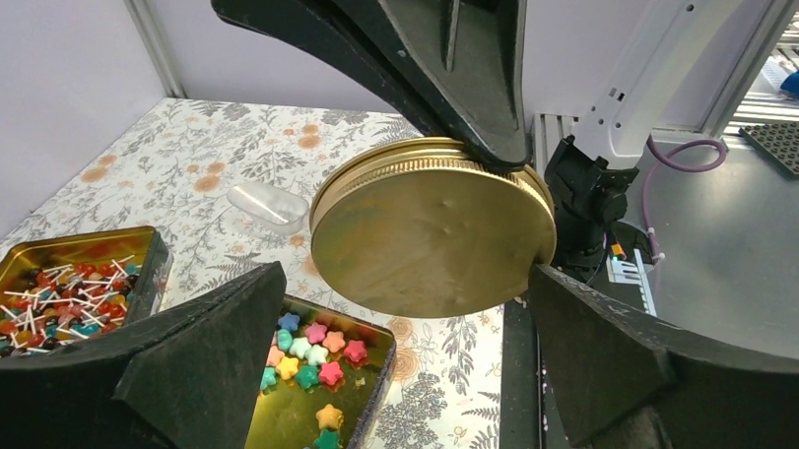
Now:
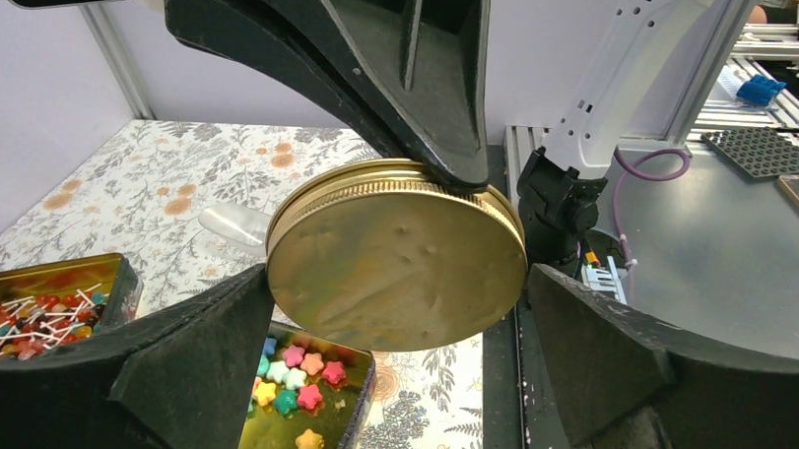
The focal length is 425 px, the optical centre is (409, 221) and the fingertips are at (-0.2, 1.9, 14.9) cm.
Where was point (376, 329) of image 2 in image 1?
[408, 297]
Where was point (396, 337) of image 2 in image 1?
[426, 305]
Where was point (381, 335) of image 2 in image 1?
[412, 302]
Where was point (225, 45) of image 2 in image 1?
[268, 24]
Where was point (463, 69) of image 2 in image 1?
[500, 49]
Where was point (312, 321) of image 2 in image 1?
[349, 288]
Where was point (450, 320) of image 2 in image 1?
[479, 290]
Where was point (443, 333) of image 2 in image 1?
[471, 302]
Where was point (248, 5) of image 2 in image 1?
out of view
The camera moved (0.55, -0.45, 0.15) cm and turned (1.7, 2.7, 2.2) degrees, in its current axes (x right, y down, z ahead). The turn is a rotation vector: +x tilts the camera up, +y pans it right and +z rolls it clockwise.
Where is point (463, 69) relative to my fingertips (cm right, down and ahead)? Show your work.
Same point in image 1: (500, 49)
Lens distortion: small
With the camera's turn undone = (500, 49) rotated by (-1.7, -2.7, -2.2) degrees = (472, 62)
Disparity in x = 472 - 463 = 9 px, too small to triangulate
Depth by eye ≈ 13.4 cm
Right of the camera = (x - centre x) · depth / focal length = (463 - 409) · 13.4 / 425 = 1.7 cm
Down from the camera = (y - centre y) · depth / focal length = (69 - 221) · 13.4 / 425 = -4.8 cm
From the fingertips = (right, down, depth) - fingertips = (1.7, -4.8, 13.4) - (-0.2, 1.9, 14.9) = (1.9, -6.7, -1.5) cm
If I closed now, would that point be between the fingertips? no
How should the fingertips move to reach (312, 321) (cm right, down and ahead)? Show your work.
Same point in image 1: (349, 288)
Lens distortion: small
With the camera's turn undone = (349, 288) rotated by (-1.7, -2.7, -2.2) degrees = (331, 304)
Disparity in x = 331 - 312 = 19 px
Pixels from centre = 331 - 409 = -78 px
Depth = (focal length · move right - pixels from centre · move ahead) / disparity = (425 · 0.55 - (-78) · 0.15) / 19 = (233.75 - (-11.7)) / 19 = 245.45 / 19 = 12.9 cm
Right of the camera = (x - centre x) · depth / focal length = (312 - 409) · 12.9 / 425 = -2.9 cm
Down from the camera = (y - centre y) · depth / focal length = (321 - 221) · 12.9 / 425 = 3.0 cm
From the fingertips = (right, down, depth) - fingertips = (-2.9, 3.0, 12.9) - (-0.2, 1.9, 14.9) = (-2.7, 1.1, -2.0) cm
If I closed now, would that point be between the fingertips? maybe
